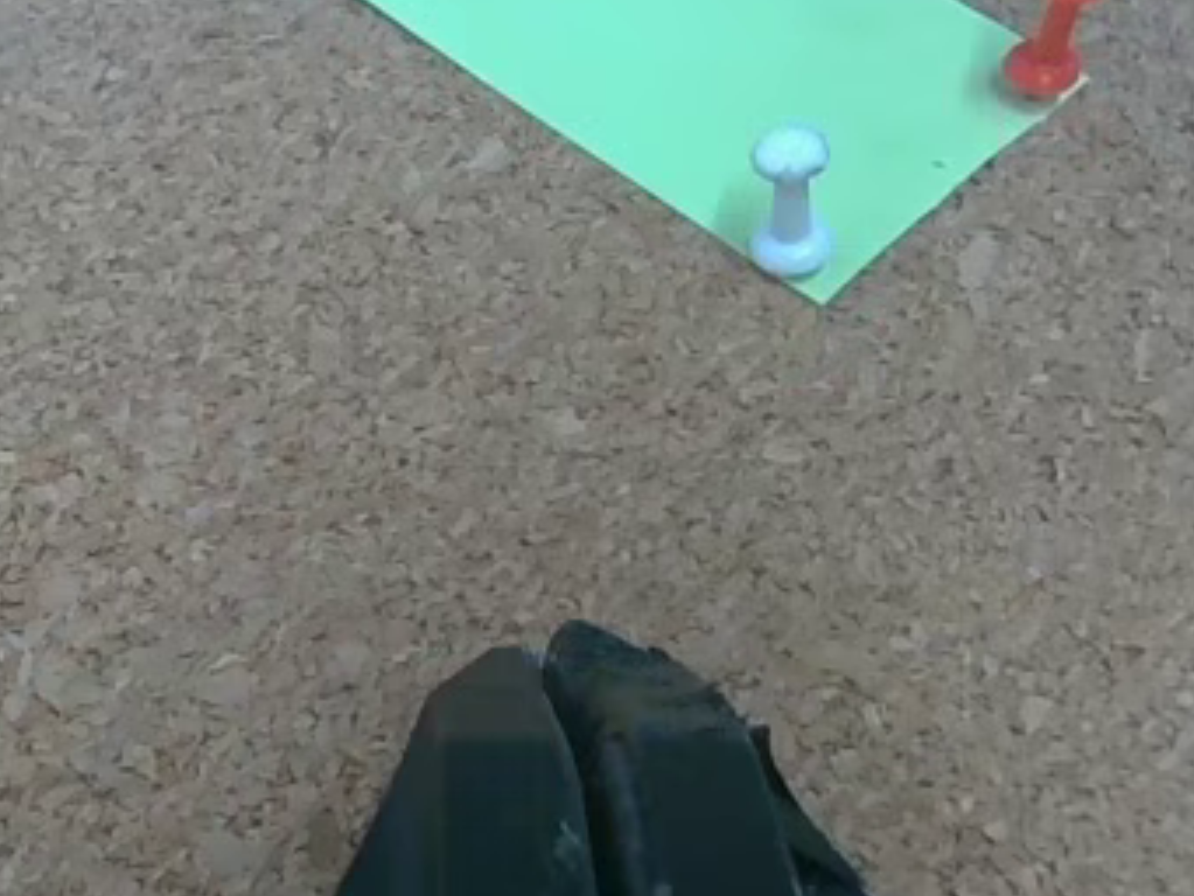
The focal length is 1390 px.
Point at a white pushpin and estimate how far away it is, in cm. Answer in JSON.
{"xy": [793, 246], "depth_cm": 13.3}
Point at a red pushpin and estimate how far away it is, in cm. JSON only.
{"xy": [1041, 64], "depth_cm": 14.5}
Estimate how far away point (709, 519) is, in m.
0.118
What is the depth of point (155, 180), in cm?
13.9
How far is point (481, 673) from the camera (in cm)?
9.9
